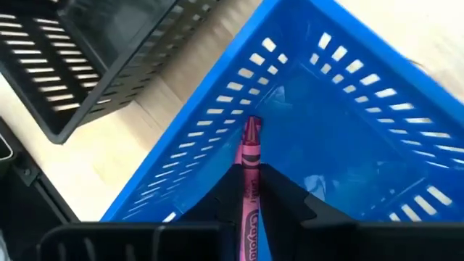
To point right at the magenta crayon at (250,143), the image-frame shift for the gripper is up.
The photo places the magenta crayon at (250,143) at a depth of ten centimetres.
